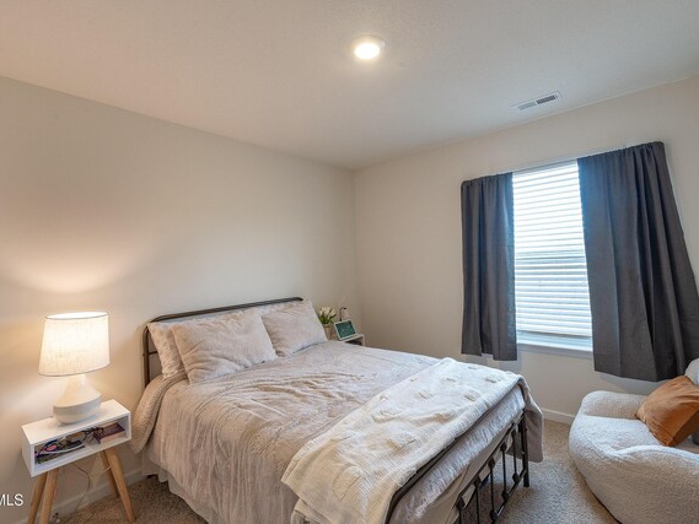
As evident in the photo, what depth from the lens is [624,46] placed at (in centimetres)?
184

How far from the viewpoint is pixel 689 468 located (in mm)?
1520

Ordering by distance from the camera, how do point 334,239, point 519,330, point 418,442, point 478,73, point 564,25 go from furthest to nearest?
point 334,239
point 519,330
point 478,73
point 564,25
point 418,442

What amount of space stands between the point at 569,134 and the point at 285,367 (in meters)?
2.87

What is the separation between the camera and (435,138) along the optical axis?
3120mm

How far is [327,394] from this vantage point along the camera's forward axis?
6.16 feet

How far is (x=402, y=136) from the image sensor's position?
306cm

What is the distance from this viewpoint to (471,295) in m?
3.12

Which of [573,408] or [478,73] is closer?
[478,73]

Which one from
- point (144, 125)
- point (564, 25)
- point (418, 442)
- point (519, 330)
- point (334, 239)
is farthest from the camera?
point (334, 239)

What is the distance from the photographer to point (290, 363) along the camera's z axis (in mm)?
2450

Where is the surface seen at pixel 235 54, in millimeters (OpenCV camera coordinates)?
(-614, -1118, 1790)

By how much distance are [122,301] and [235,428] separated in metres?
1.33

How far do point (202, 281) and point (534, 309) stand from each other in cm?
287

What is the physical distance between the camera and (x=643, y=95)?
7.77ft

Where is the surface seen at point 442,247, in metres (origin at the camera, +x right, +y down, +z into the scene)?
(0.97, -0.15, 3.42)

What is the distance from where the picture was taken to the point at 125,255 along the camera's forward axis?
7.63 feet

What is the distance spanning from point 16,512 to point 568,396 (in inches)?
149

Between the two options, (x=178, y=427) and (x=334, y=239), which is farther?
(x=334, y=239)

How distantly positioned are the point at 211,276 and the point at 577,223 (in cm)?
304

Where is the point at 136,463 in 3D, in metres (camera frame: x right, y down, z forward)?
(-1.46, 1.39, 2.29)

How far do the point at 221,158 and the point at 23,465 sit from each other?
2.40 m

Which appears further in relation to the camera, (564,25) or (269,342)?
(269,342)
